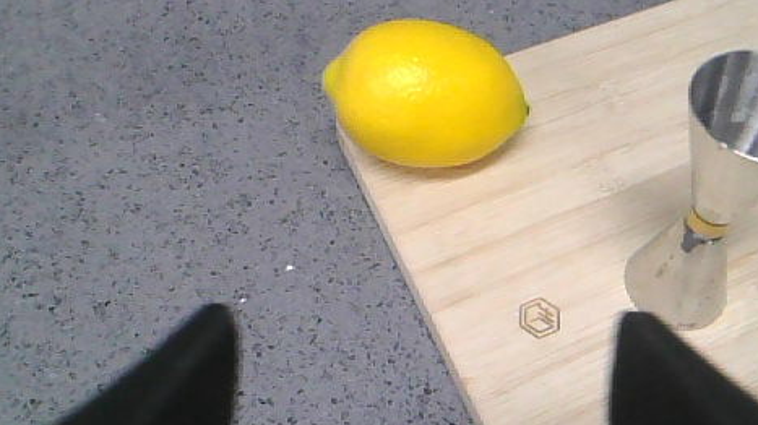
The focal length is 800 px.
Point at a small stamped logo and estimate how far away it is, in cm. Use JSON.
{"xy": [538, 315], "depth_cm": 32.6}
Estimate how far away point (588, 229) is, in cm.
35.2
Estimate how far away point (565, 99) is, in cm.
39.9
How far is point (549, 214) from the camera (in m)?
0.357
